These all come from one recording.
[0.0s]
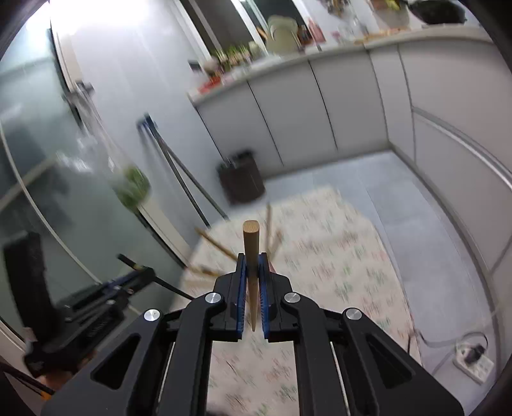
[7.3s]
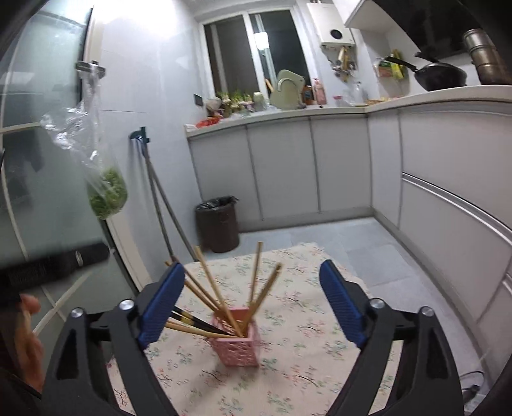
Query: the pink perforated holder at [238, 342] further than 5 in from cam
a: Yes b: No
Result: a
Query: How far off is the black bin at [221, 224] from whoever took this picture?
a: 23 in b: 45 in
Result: b
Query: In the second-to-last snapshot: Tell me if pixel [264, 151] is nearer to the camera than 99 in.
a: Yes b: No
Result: a
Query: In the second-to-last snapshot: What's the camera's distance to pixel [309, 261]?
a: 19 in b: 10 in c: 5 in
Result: a
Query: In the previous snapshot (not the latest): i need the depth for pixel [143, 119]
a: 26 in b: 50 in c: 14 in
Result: a
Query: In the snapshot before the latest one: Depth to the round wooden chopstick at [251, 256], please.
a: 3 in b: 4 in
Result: b
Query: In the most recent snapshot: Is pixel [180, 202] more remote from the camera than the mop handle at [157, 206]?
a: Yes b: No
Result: a
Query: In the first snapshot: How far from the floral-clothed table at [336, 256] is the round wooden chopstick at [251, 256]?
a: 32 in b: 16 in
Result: b
